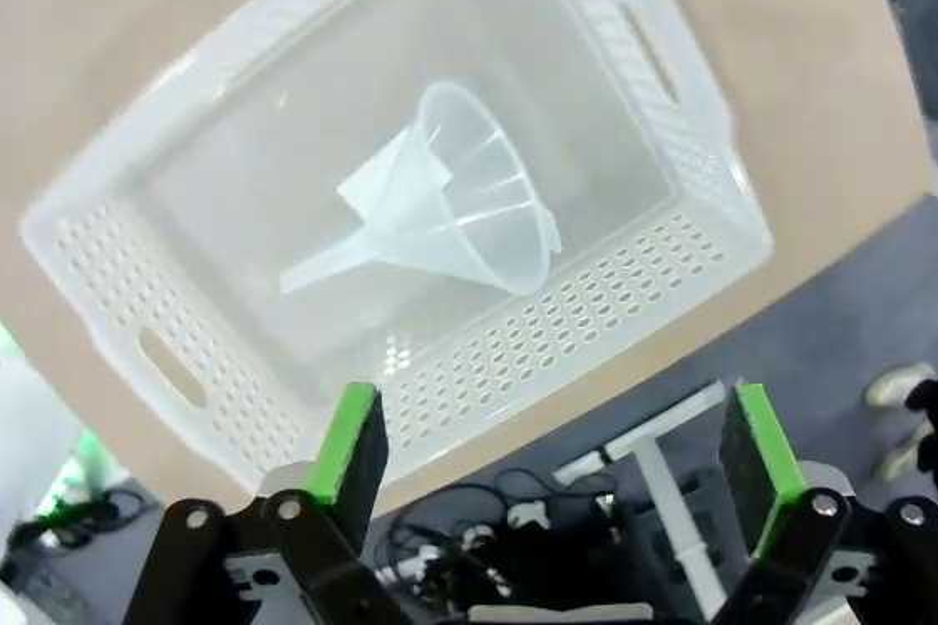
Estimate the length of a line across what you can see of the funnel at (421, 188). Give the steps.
Real size ≈ 9.2 cm
Edges: (421, 98), (421, 270)
Apparent size = 270 − 98 = 172 px
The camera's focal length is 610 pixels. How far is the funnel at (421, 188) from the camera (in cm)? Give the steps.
Distance from the camera = focal length × real size ÷ apparent size = 610 × 9.2 ÷ 172 = 32.6 cm
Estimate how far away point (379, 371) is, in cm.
34.1
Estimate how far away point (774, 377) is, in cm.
154.5
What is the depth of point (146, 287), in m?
0.27
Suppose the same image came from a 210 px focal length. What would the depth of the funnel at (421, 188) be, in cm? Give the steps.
Distance from the camera = focal length × real size ÷ apparent size = 210 × 9.2 ÷ 172 = 11.2 cm
